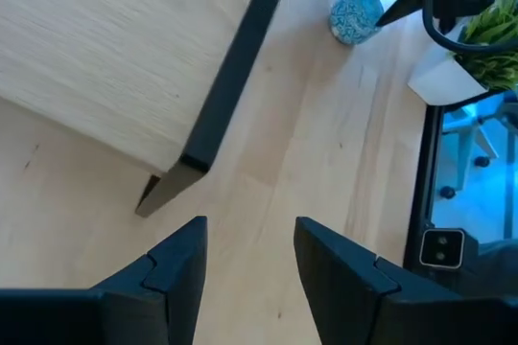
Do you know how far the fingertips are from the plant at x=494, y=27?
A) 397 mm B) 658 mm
A
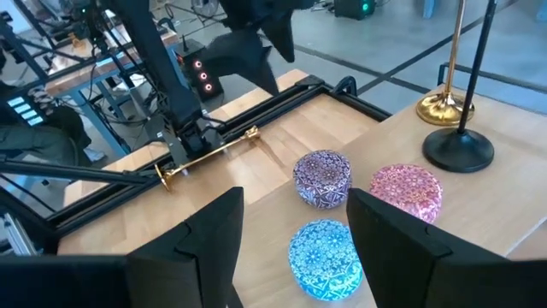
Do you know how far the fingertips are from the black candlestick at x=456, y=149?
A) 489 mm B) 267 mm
B
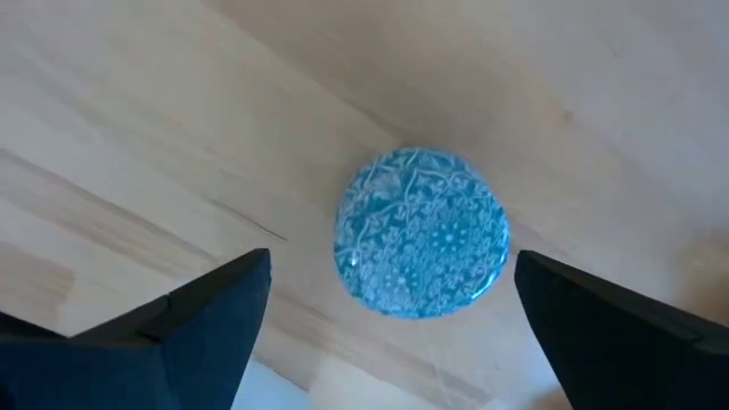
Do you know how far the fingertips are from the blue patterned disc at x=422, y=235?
15 mm
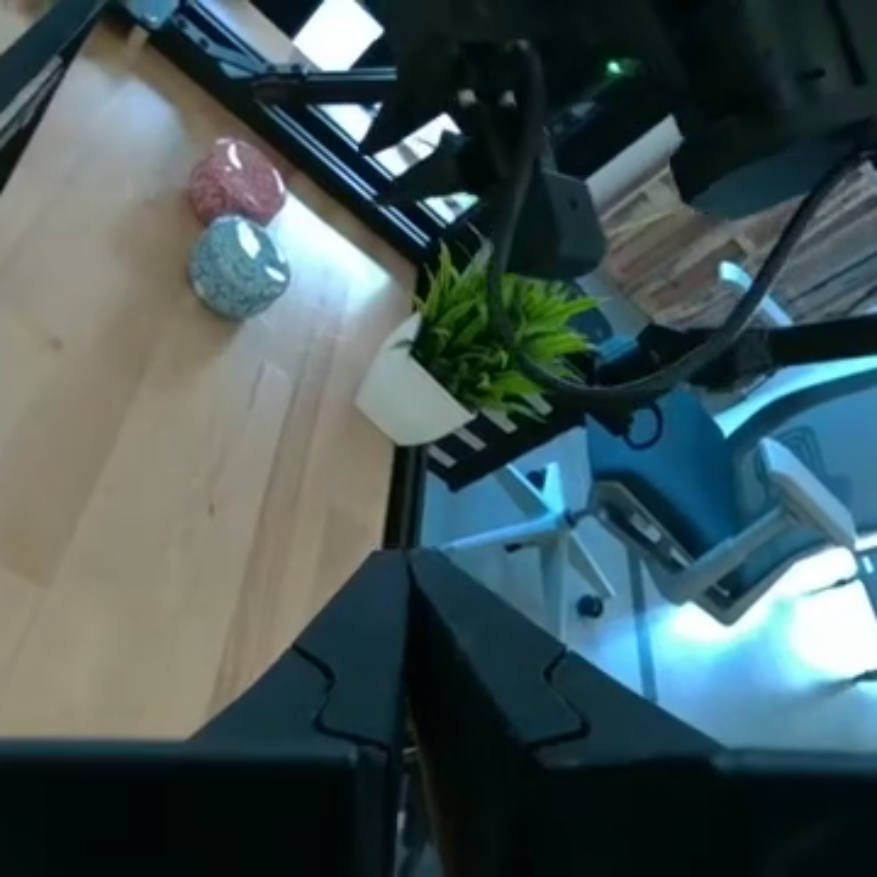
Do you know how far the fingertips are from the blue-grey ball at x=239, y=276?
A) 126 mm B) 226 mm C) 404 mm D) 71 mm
C
